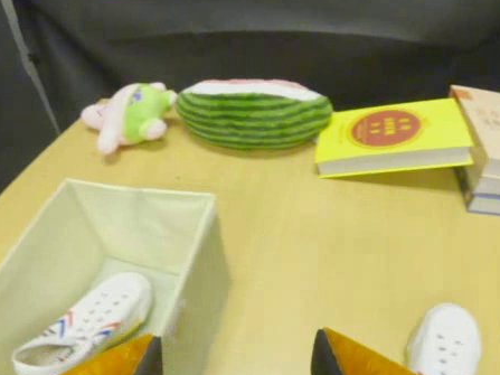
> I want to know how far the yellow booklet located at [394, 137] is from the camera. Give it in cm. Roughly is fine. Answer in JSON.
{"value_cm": 57}
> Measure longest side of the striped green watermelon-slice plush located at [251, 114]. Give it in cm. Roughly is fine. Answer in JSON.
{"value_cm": 28}
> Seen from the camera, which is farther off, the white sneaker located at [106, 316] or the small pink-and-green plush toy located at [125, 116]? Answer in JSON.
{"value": "small pink-and-green plush toy"}
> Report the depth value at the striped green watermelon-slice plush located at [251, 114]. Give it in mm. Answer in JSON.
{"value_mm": 607}
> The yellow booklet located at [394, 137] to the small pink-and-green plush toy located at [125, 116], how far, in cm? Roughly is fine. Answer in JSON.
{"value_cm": 50}
